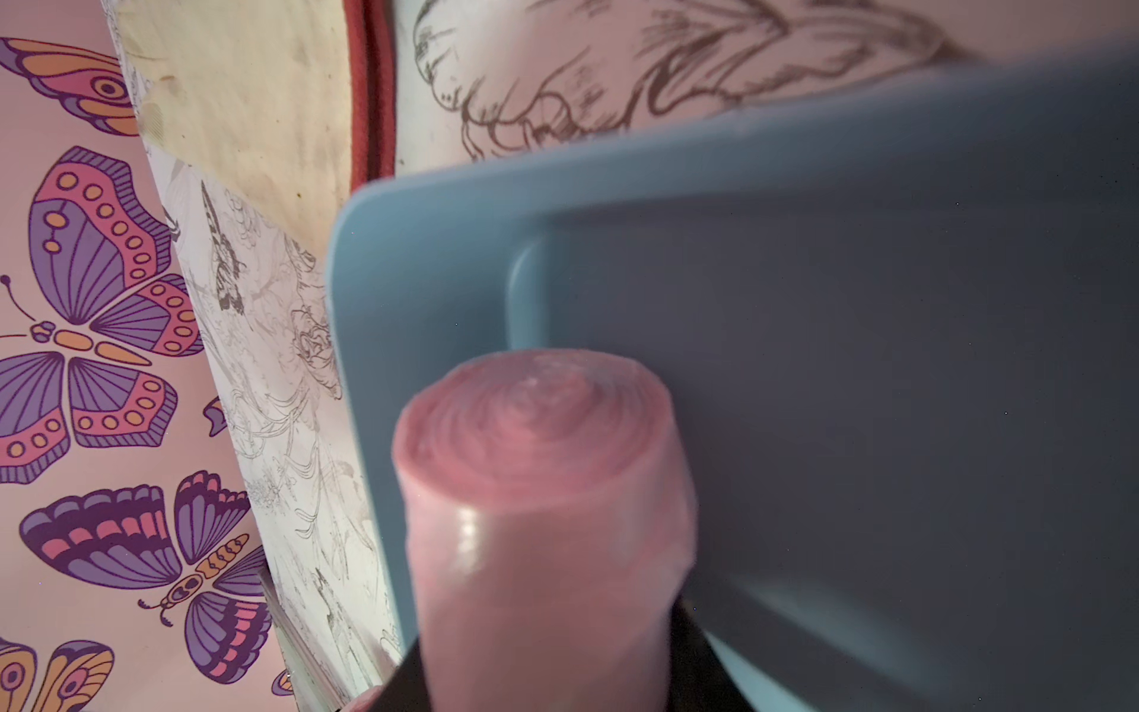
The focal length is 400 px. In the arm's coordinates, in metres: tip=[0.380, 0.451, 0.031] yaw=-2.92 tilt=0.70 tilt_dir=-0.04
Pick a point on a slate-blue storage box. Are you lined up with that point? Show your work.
Slate-blue storage box: pixel (864, 369)
Going straight down, the gripper lands at: (600, 539)
Error right in the image ≈ 0.047 m
Error up in the image ≈ 0.056 m
Image right, in the arm's axes = (cos(yaw), sin(yaw)) = (cos(-2.92), sin(-2.92)) = (-0.976, -0.220)
Image up, in the arm's axes = (-sin(yaw), cos(yaw)) = (0.220, -0.976)
Move = error right × image right + error up × image up = 0.047 × (-0.976, -0.220) + 0.056 × (0.220, -0.976) = (-0.034, -0.065) m
Goal = tip + move = (0.380, 0.451) + (-0.034, -0.065) = (0.346, 0.386) m
Length of the move = √((-0.034)² + (-0.065)²) = 0.073 m
Lined up (within 0.02 m)? 0.073 ≥ 0.02, so no
